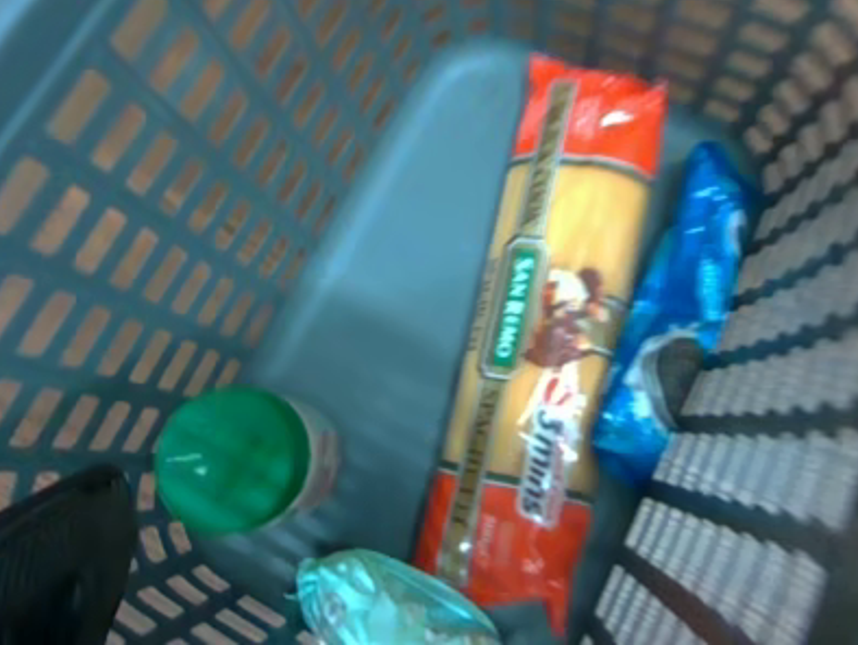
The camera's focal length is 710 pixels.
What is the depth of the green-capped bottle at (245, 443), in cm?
31.6
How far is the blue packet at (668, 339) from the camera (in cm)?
39.3
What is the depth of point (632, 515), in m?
0.375
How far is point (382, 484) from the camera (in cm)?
39.4
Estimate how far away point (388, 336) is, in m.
0.419
